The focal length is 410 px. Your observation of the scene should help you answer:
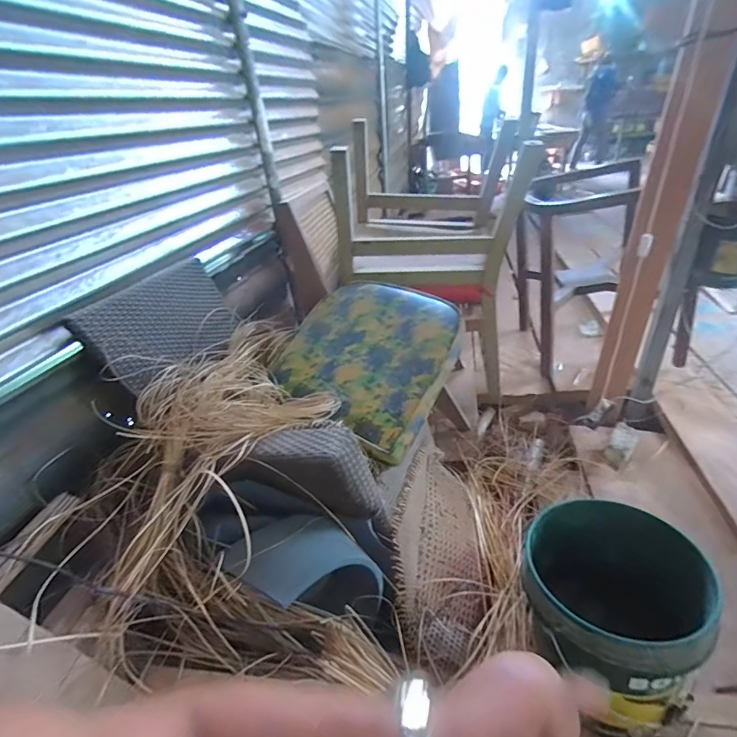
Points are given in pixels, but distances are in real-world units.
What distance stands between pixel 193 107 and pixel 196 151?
12.6 centimetres

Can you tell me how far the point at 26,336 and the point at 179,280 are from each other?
394mm

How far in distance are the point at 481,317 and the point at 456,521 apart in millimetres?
634

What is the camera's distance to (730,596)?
0.896 metres

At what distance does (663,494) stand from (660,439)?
0.811ft

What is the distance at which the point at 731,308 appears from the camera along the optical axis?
2.012 m

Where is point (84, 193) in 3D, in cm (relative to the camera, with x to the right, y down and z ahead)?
(-60.9, -37.5, 89.0)

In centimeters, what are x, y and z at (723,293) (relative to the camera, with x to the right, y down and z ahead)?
(180.6, -38.1, 210.9)

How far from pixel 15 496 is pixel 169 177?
0.885 meters

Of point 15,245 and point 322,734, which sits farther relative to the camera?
point 15,245

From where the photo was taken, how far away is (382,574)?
0.779m

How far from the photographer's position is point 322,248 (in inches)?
53.53

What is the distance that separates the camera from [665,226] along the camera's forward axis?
113.1 cm

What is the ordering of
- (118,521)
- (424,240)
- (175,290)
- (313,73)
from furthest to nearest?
(313,73)
(424,240)
(175,290)
(118,521)

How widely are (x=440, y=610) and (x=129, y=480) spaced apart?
2.258ft

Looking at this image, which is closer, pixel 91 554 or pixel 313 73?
pixel 91 554

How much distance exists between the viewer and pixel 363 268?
127.8 cm

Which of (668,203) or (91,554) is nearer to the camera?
(91,554)

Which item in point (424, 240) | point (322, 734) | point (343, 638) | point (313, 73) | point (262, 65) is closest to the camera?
point (322, 734)

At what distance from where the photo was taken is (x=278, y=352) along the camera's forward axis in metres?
1.128

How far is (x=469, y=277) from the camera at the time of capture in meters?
1.288

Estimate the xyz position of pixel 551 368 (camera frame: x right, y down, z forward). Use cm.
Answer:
(73.2, -0.1, 165.6)

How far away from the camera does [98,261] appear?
3.025 feet
